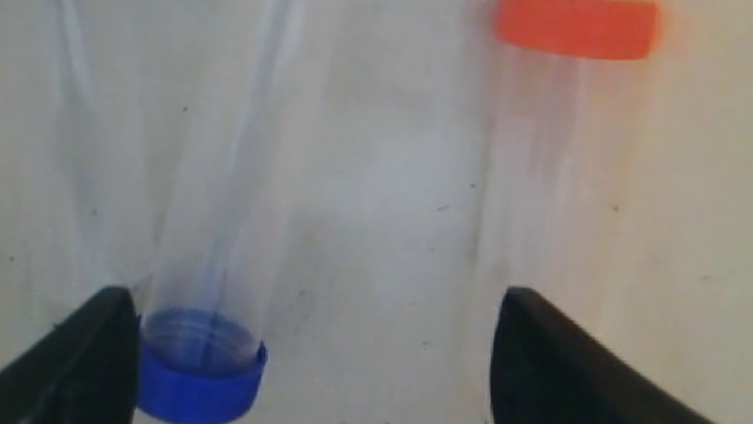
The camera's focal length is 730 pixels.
left or right for the orange-capped tube
Format: JSON
Answer: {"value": "right"}
Ignoring left-right and up-down, how far ahead of the fingers along the gripper's pointing direction is the orange-capped tube, in m? Format: JSON
Answer: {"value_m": 0.062}
In the gripper's own coordinates, how far up or down is the orange-capped tube from its approach axis, in m? Format: JSON Use signs: + is down.
Answer: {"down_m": -0.041}
